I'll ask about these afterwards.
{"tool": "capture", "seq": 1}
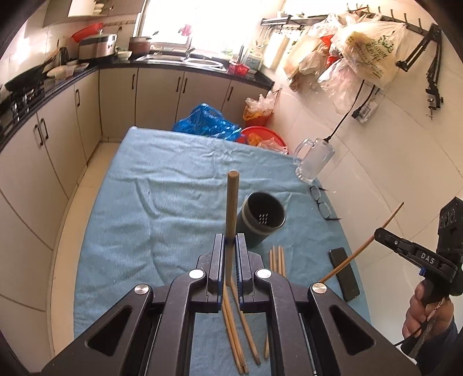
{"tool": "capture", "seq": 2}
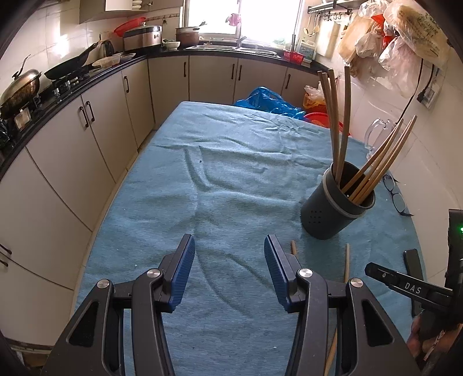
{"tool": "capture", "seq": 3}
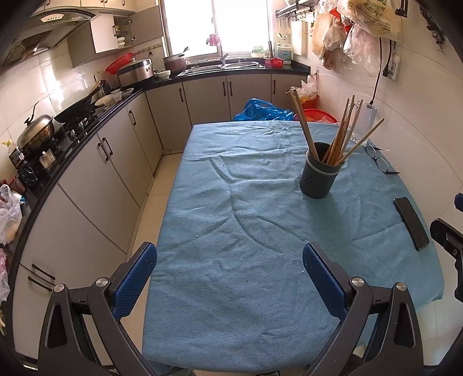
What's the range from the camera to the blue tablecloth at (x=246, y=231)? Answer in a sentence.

I'd say 32.4 cm.

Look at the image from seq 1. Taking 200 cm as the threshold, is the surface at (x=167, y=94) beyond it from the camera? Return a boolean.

false

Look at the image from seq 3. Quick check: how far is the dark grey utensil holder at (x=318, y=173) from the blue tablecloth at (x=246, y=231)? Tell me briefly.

Roughly 17.9 cm.

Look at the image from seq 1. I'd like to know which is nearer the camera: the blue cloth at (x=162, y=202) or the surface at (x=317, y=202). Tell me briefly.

The blue cloth at (x=162, y=202), by the look of it.

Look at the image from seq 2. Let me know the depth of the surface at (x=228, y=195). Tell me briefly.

27.9 cm.

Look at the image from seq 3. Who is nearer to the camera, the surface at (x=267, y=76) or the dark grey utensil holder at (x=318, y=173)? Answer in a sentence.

Pretty sure it's the dark grey utensil holder at (x=318, y=173).

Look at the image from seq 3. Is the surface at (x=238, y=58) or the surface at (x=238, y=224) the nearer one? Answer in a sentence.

That would be the surface at (x=238, y=224).

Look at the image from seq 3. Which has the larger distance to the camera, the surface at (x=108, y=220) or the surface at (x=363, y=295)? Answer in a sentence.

The surface at (x=108, y=220) is further away.

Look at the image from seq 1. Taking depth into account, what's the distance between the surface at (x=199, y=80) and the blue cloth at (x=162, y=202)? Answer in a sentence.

It comes to 117.4 cm.

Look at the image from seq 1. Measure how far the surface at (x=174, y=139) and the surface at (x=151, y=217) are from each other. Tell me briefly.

Straight line: 28.9 cm.

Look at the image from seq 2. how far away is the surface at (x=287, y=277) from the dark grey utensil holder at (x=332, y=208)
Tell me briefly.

approx 15.9 cm

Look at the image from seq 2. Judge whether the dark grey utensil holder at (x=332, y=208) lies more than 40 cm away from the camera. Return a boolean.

false

